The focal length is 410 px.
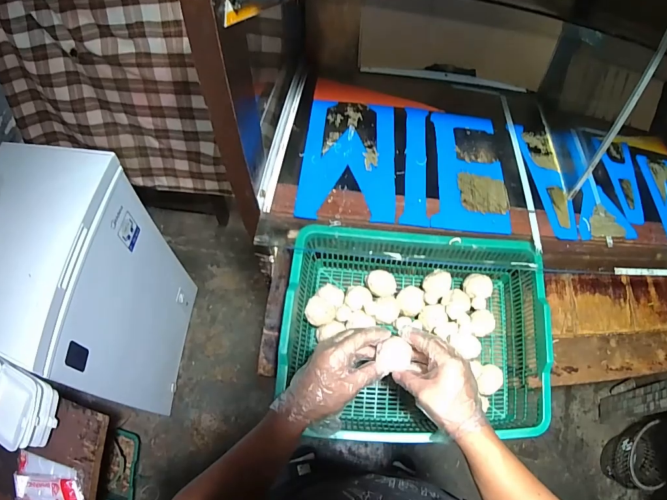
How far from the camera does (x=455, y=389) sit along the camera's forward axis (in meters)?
0.44

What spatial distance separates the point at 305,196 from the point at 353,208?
7.5cm

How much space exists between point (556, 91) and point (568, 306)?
441 millimetres

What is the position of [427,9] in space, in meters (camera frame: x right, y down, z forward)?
(0.173, -0.451, 0.648)

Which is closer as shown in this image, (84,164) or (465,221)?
(465,221)

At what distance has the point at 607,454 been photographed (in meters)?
1.22

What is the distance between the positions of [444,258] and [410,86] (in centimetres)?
40.8

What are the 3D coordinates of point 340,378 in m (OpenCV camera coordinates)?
(0.006, 0.151, 0.457)

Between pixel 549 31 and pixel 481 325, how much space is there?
22.31 inches

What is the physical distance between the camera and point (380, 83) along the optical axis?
773 millimetres

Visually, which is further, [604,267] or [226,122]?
[604,267]

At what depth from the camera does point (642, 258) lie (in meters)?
0.56

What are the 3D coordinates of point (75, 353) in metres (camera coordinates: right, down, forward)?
(-0.589, 0.252, 0.763)

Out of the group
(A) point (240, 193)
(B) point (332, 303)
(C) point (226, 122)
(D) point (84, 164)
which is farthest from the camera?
(D) point (84, 164)

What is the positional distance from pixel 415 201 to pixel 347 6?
38.5cm

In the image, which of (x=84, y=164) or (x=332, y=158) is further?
(x=84, y=164)

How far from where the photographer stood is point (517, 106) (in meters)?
0.73

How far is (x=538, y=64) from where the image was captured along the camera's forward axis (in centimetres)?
67.9

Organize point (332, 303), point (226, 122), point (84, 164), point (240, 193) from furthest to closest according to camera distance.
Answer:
point (84, 164), point (332, 303), point (240, 193), point (226, 122)

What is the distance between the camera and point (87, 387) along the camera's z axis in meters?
0.81

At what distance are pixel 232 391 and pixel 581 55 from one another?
150.9cm

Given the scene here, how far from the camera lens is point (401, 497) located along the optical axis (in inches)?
15.07

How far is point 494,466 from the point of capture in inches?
15.41
